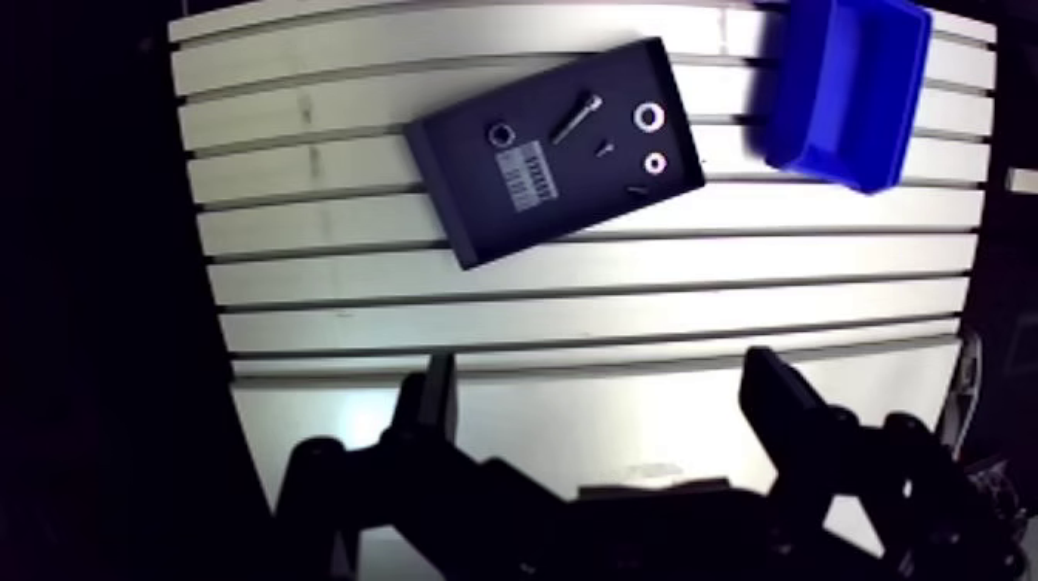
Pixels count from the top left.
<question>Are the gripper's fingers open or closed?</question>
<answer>The gripper's fingers are open, with a wide gap between them.</answer>
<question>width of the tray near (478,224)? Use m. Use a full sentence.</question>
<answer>Side to side, the width of the tray near (478,224) is about 0.129m.</answer>
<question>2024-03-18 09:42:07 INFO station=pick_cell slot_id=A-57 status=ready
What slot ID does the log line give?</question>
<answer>A-57</answer>
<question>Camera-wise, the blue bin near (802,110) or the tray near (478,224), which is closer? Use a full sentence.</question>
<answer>For the blue bin near (802,110) versus the tray near (478,224), closer to the camera is the blue bin.</answer>
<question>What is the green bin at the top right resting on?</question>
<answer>The bin at the top right is blue, not green, and it rests on a pale slatted surface.</answer>
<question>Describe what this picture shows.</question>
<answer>A dark gripper is held over a pale slatted surface with a dark tray of small metal hardware and a plastic bin on it.</answer>
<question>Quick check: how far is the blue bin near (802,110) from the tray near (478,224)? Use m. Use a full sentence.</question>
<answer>The direct distance between the blue bin near (802,110) and the tray near (478,224) works out to 0.278m.</answer>
